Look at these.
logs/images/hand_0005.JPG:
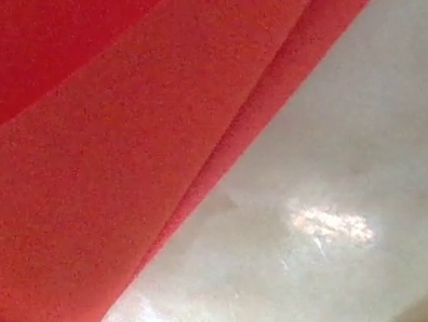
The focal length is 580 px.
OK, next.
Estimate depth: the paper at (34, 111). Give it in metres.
~0.082 m

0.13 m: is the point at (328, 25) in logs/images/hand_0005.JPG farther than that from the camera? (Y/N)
N

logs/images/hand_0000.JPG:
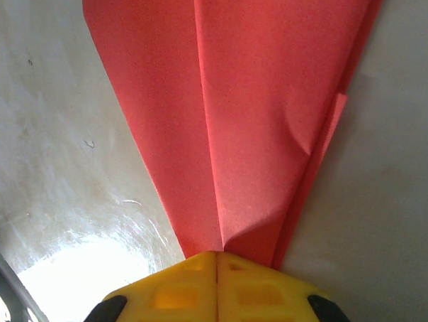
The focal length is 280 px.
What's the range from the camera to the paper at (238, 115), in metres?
~0.074 m

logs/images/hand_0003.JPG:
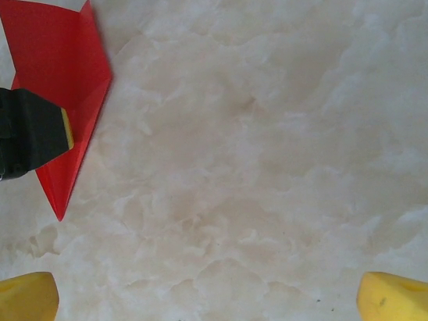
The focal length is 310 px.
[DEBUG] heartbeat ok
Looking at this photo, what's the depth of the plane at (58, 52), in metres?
~0.286 m

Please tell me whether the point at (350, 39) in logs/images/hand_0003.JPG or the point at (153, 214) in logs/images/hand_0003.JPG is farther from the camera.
the point at (153, 214) in logs/images/hand_0003.JPG

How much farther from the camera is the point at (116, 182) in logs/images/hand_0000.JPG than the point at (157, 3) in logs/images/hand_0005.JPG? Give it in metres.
0.049 m

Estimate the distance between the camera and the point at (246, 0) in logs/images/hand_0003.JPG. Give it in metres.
~0.228 m

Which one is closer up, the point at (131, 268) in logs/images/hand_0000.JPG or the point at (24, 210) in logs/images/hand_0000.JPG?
the point at (131, 268) in logs/images/hand_0000.JPG

